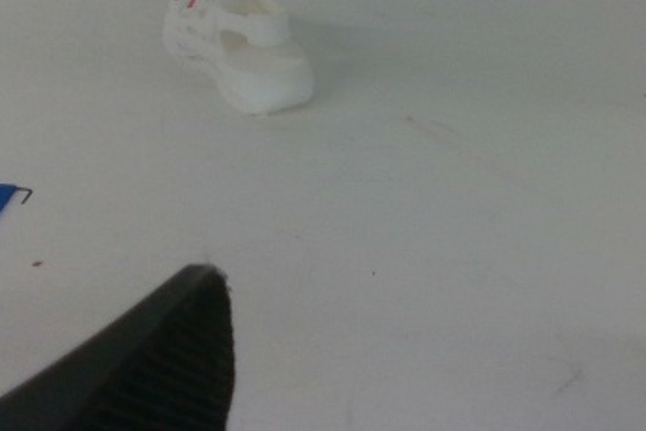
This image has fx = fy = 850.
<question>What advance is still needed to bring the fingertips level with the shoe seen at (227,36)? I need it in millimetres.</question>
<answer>330</answer>
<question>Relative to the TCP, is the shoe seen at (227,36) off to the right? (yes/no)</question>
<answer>No</answer>
